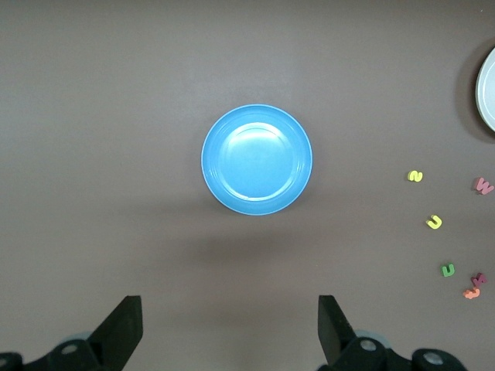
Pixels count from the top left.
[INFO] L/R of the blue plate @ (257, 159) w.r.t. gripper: Right
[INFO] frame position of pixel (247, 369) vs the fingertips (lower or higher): Lower
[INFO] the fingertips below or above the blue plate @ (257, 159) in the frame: Below
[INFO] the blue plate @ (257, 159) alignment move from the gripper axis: Right by 23 mm / up by 82 mm
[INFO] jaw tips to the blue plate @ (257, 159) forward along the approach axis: 393 mm
